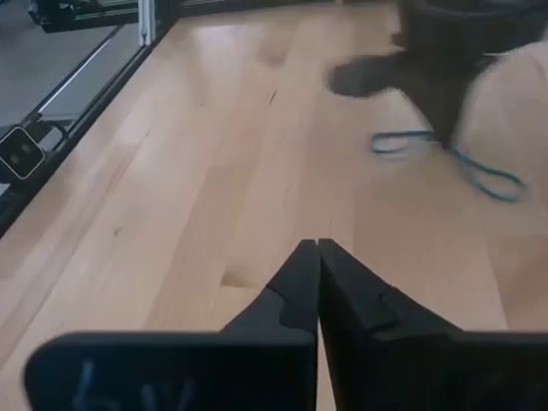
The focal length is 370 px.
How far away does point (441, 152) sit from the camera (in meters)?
0.33

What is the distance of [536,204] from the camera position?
0.27 m

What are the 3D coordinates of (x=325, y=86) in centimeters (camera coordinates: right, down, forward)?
(6.1, -14.1, 43.6)

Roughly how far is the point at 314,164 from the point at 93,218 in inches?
8.26

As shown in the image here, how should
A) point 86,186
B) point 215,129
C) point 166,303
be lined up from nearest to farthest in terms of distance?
point 166,303 < point 86,186 < point 215,129

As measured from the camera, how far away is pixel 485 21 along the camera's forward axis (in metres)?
0.23

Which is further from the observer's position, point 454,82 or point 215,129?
point 215,129

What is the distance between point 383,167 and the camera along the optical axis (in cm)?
32.5

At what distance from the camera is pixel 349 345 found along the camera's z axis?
0.07 metres

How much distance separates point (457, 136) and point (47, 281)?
37.4 centimetres

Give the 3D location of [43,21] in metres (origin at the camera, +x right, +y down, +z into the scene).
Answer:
(-0.459, -0.368, 0.736)

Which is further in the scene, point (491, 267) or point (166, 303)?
point (166, 303)

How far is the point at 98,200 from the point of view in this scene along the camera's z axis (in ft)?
1.18

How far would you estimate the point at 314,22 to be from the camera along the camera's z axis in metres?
0.57

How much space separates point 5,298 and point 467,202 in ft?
1.21

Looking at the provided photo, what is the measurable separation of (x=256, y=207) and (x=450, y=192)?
6.22 inches

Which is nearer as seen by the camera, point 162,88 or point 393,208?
point 393,208

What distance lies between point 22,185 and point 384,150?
1.198 feet

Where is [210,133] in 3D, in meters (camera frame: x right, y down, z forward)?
(-0.069, -0.079, 0.407)

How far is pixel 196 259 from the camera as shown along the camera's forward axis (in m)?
0.29

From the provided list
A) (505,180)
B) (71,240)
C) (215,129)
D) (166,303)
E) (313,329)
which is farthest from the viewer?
(215,129)

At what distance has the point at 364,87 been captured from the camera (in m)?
0.26

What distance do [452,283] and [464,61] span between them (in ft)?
0.52
